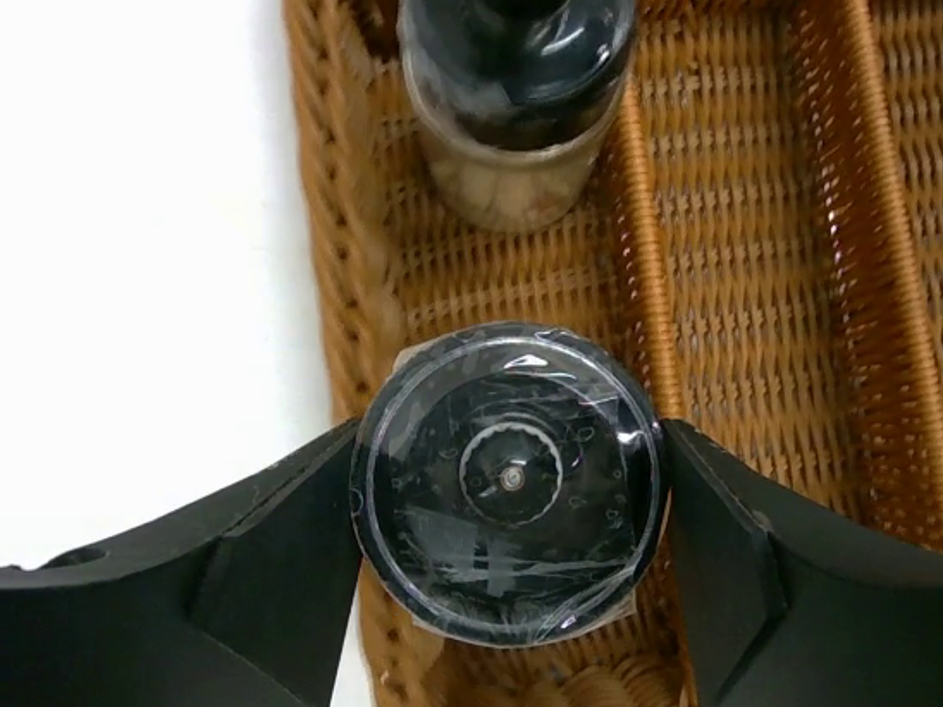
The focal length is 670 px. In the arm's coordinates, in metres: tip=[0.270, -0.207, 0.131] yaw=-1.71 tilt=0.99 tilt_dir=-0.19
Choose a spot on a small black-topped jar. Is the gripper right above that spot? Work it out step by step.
Small black-topped jar: pixel (510, 492)
Spot straight below the gripper: (516, 435)
Gap right in the picture ≈ -0.002 m
Gap up in the picture ≈ -0.010 m
Picture right, in the arm's axes = (cos(yaw), sin(yaw)) = (cos(-1.71), sin(-1.71)) = (-0.139, -0.990)
Picture up, in the arm's axes = (-sin(yaw), cos(yaw)) = (0.990, -0.139)
Move = gap right · picture right + gap up · picture up = -0.002 · (-0.139, -0.990) + (-0.010) · (0.990, -0.139) = (-0.010, 0.003) m
Target = tip + move = (0.270, -0.207) + (-0.010, 0.003) = (0.260, -0.204) m
Length of the move = √((-0.010)² + 0.003²) = 0.010 m
Lined up (within 0.02 m)? 0.010 < 0.02, so yes
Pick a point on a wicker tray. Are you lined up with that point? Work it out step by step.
Wicker tray: pixel (847, 289)
Spot straight below the gripper: (516, 435)
Gap right in the picture ≈ 0.131 m
Gap up in the picture ≈ 0.054 m
Picture right, in the arm's axes = (cos(yaw), sin(yaw)) = (cos(-1.71), sin(-1.71)) = (-0.139, -0.990)
Picture up, in the arm's axes = (-sin(yaw), cos(yaw)) = (0.990, -0.139)
Move = gap right · picture right + gap up · picture up = 0.131 · (-0.139, -0.990) + 0.054 · (0.990, -0.139) = (0.035, -0.137) m
Target = tip + move = (0.270, -0.207) + (0.035, -0.137) = (0.305, -0.344) m
Length of the move = √(0.035² + (-0.137)²) = 0.141 m
Lined up (within 0.02 m)? 0.141 ≥ 0.02, so no
